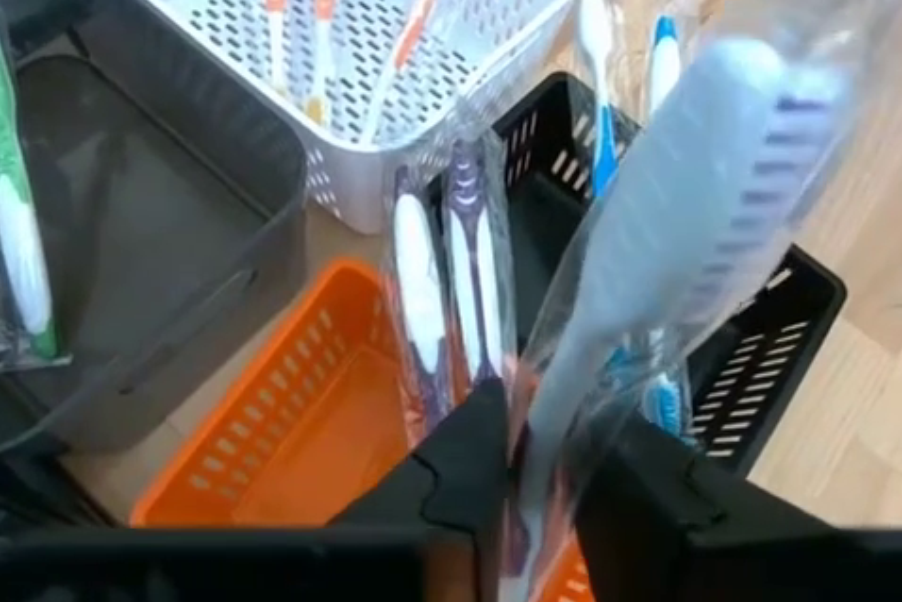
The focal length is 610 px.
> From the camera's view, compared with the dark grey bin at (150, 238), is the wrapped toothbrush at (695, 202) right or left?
Right
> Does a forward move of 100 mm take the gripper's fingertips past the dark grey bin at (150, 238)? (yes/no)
No
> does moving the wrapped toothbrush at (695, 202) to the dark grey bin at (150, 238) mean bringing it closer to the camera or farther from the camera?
Farther
